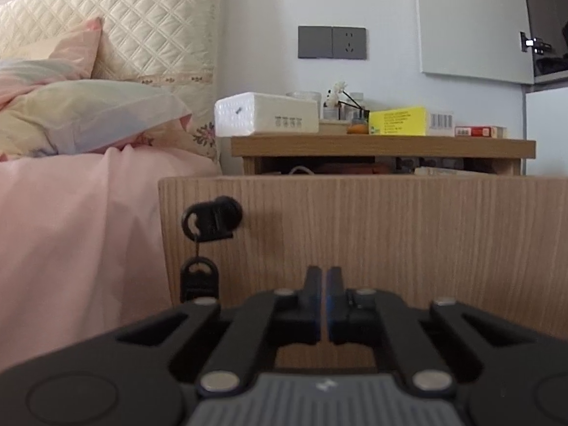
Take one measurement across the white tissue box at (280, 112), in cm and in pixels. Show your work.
Actual span ≈ 16.2 cm
Edge pixels: (214, 115), (317, 111)
Span in pixels = √((317 - 214)² + (115 - 111)²) = 103 px
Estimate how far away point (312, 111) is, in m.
0.563
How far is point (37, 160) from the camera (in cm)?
25.9
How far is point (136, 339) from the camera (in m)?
0.071
